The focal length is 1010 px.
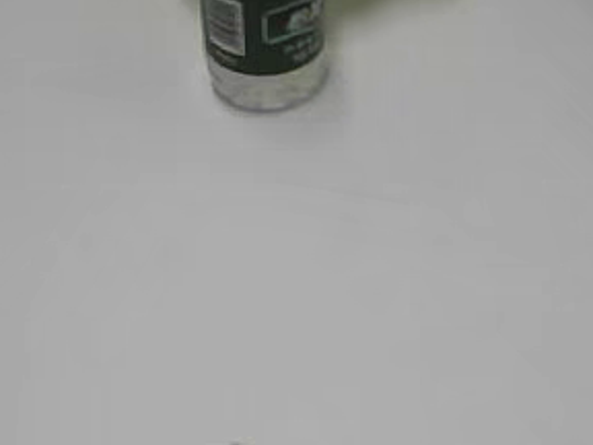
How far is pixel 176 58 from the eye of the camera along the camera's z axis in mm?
532

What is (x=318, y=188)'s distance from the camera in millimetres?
469

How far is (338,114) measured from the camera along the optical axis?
501 mm

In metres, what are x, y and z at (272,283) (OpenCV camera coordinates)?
(-0.010, 0.026, 0.433)

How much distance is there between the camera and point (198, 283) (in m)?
0.435

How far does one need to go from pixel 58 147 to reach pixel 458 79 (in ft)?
0.647

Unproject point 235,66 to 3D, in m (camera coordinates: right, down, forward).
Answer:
(-0.028, -0.073, 0.483)

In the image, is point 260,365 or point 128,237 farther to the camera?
point 128,237

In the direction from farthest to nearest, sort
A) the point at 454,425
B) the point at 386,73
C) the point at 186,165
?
the point at 386,73, the point at 186,165, the point at 454,425

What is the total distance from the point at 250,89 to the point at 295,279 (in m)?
0.106

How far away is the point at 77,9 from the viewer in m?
0.561

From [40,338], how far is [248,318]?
82 mm

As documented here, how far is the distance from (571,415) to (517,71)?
0.205 metres

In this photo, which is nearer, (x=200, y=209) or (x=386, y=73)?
(x=200, y=209)

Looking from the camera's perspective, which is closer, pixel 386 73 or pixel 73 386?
pixel 73 386

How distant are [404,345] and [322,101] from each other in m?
0.150

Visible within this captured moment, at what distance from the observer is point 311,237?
449 mm

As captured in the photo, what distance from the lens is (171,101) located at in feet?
1.675

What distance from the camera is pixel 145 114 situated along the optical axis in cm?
50.5

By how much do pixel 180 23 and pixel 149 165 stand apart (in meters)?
0.105

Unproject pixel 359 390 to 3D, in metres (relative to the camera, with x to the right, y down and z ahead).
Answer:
(0.025, 0.066, 0.396)

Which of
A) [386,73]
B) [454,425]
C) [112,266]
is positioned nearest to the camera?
[454,425]

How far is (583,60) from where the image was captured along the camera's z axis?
1.714 feet
